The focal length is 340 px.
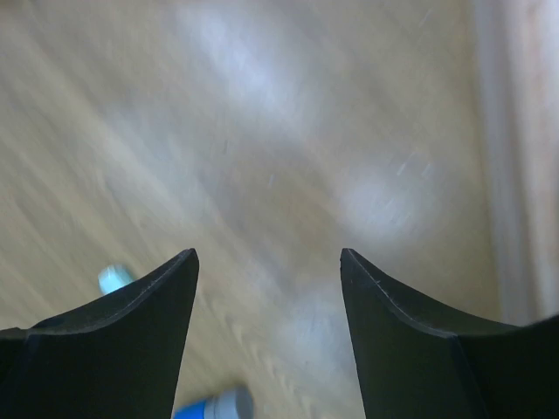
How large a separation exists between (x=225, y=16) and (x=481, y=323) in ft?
0.924

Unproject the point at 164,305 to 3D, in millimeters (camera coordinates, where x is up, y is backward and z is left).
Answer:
(-30, -107, 37)

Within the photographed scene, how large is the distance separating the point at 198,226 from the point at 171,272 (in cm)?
17.9

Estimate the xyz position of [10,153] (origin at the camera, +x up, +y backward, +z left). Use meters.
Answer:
(0.052, -0.302, 0.242)

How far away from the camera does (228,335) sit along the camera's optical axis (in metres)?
0.299

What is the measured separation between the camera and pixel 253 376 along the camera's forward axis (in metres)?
0.301

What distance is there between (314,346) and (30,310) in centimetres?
26.6

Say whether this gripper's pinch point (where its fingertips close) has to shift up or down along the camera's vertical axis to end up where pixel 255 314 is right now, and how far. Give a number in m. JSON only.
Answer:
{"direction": "down", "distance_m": 0.069}

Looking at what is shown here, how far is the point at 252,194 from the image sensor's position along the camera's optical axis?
11.16 inches

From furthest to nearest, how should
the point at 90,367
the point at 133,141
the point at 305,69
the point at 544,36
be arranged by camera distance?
the point at 133,141 > the point at 305,69 > the point at 544,36 > the point at 90,367

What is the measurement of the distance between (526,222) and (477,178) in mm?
55

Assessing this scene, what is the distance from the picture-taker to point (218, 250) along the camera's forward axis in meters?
0.292

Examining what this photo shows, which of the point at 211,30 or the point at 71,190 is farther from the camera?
the point at 71,190

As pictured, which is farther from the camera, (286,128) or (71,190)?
(71,190)

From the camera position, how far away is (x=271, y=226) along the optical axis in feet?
0.934

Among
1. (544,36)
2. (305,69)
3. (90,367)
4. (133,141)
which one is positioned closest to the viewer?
(90,367)

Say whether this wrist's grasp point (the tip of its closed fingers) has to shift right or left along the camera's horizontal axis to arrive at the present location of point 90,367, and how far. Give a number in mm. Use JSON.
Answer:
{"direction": "left", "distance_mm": 32}

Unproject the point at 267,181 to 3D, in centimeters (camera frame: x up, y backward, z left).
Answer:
(2.5, -28.1, 1.2)

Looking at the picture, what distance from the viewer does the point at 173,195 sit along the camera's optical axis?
290 mm

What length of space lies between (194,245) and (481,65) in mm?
262

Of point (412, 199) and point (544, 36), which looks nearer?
point (544, 36)

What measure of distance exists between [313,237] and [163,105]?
16.5 centimetres

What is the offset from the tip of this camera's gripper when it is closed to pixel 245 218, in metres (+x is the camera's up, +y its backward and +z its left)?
(0.014, -0.137, 0.024)

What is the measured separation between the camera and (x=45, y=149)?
0.298 metres

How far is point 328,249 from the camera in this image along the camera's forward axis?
282mm

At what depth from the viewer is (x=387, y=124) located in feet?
0.875

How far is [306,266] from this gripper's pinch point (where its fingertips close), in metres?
0.141
